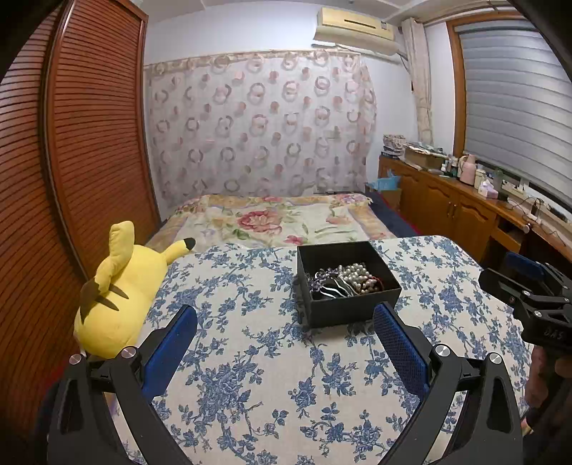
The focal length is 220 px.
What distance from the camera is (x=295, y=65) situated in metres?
1.603

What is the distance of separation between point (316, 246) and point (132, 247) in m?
0.543

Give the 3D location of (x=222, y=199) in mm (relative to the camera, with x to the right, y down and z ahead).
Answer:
(-433, -304, 1441)

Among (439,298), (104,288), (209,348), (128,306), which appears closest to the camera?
(209,348)

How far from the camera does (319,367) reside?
0.765 feet

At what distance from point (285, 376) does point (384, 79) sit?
261.7cm

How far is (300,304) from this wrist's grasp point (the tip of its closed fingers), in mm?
203

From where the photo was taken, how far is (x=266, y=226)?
1176 mm

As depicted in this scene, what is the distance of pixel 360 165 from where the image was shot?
2150mm

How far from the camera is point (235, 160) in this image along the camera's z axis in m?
2.013

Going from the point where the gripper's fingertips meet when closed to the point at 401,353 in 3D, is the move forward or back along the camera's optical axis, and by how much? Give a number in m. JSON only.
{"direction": "back", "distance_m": 0.056}

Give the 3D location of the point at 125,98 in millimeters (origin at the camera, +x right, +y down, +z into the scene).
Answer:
(-826, -746, 712)

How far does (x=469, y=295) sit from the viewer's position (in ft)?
0.987

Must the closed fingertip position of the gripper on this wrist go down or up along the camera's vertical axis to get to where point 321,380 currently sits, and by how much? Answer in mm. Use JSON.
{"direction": "down", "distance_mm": 124}

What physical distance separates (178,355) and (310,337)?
0.721 feet

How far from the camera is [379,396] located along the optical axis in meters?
0.189

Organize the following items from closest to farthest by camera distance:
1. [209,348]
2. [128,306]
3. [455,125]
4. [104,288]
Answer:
1. [209,348]
2. [104,288]
3. [128,306]
4. [455,125]

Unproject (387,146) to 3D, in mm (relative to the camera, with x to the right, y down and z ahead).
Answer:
(1109, -1057, 2057)

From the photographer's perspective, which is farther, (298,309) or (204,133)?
(204,133)

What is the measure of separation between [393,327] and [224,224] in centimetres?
119.7

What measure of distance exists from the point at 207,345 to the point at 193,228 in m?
0.952

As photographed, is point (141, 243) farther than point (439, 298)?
Yes

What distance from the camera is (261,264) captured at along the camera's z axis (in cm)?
41.5

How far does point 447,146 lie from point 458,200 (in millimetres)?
792

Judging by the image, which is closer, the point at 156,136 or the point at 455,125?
the point at 455,125

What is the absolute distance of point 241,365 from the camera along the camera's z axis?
237mm

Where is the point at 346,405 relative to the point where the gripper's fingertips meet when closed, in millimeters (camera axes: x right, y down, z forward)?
(67, 142, 55)
